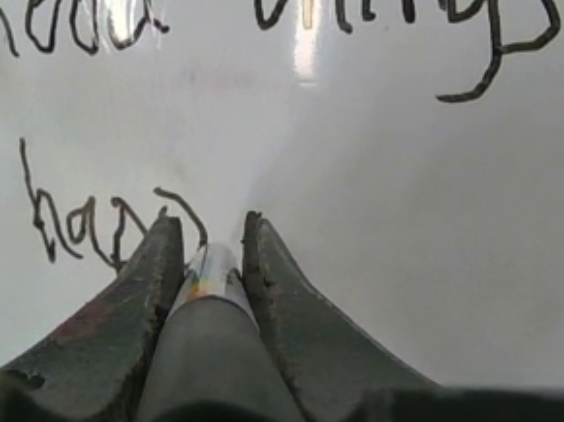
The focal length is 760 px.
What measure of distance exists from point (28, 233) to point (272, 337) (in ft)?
0.609

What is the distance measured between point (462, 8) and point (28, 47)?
0.132m

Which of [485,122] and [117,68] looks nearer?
[485,122]

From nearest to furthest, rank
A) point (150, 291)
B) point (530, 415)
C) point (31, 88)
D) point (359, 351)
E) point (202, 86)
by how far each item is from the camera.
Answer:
point (530, 415) < point (359, 351) < point (150, 291) < point (202, 86) < point (31, 88)

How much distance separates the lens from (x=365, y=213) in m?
0.206

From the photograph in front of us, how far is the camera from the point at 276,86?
0.201 metres

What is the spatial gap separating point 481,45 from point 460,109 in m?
0.016

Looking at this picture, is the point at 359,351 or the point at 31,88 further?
the point at 31,88

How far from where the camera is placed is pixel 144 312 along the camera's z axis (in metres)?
0.102

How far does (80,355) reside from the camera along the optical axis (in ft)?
0.283

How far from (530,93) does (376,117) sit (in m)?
0.037

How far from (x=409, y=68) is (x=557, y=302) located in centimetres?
7.0

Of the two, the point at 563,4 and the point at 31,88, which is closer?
the point at 563,4

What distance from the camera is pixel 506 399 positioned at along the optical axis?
0.127ft

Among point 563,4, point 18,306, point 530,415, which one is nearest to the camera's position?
point 530,415

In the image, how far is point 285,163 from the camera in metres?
0.209

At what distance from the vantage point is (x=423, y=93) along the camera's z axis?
186 mm

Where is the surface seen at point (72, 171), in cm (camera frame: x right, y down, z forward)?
(-6.7, -1.3, 24.0)

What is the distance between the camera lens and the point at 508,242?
19.5cm

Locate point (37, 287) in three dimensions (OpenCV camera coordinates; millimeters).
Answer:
(-86, 27, 266)

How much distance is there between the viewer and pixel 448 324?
0.211 metres

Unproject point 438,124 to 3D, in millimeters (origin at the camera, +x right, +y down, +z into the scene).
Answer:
(38, -21, 188)

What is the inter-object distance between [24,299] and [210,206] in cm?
9.1
